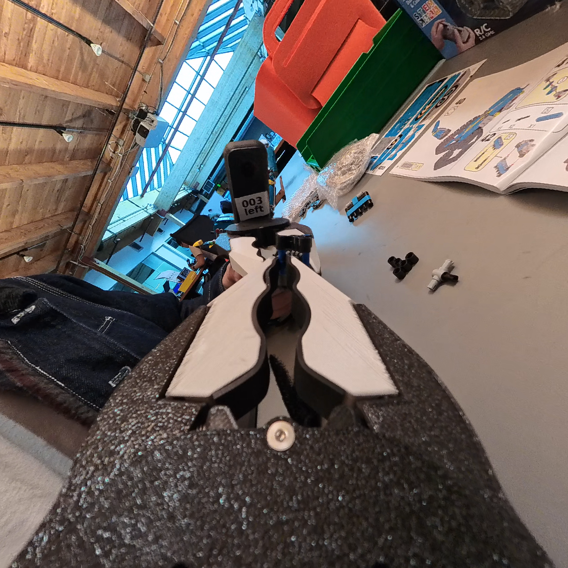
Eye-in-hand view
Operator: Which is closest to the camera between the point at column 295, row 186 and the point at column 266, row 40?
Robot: point at column 266, row 40
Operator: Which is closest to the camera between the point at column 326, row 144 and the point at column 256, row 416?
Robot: point at column 256, row 416
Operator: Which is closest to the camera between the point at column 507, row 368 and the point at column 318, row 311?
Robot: point at column 318, row 311
